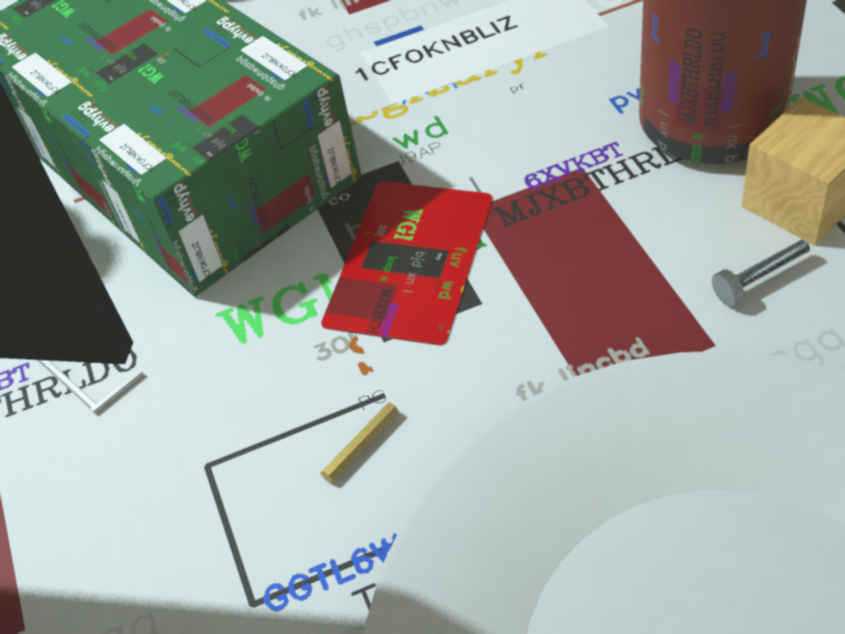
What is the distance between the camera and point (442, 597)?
378 millimetres

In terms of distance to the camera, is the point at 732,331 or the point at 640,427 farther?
the point at 732,331

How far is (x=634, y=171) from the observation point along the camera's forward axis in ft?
1.67

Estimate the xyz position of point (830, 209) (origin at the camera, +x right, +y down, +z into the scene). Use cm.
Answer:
(16.3, -4.3, 46.0)

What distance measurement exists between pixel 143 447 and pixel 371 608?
0.12 meters

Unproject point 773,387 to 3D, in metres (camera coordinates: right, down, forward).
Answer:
(0.126, 0.025, 0.411)

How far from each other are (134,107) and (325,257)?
4.00 inches

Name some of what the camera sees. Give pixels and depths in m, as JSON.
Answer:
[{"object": "block", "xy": [799, 172], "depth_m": 0.449}, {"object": "hex key", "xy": [83, 395], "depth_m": 0.462}]

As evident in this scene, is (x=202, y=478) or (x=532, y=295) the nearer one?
(x=202, y=478)

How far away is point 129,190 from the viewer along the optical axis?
0.46 m

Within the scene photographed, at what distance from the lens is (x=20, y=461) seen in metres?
0.45

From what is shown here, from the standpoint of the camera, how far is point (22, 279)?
0.987ft

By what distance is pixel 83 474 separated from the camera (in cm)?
44.1

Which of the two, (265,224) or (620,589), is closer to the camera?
(620,589)

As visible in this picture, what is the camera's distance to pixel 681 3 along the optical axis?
0.44 meters

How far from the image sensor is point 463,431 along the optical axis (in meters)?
0.43

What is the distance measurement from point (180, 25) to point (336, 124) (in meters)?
0.09

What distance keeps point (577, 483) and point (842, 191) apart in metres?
0.17
